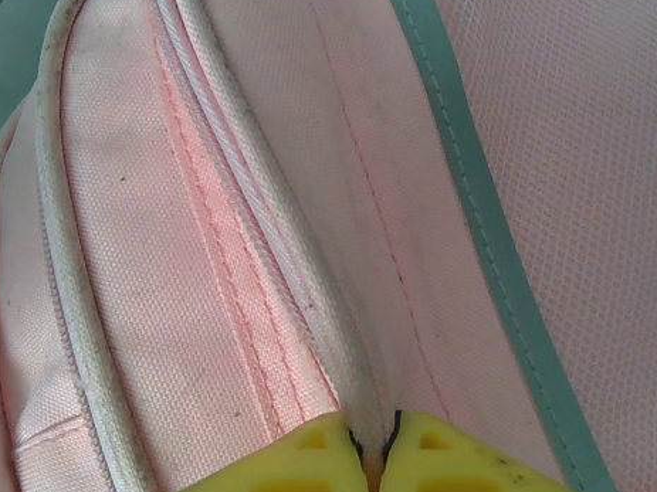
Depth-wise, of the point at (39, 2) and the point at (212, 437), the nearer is the point at (212, 437).
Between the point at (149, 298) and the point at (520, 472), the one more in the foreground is the point at (520, 472).
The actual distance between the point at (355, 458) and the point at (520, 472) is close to 2.1 centimetres.
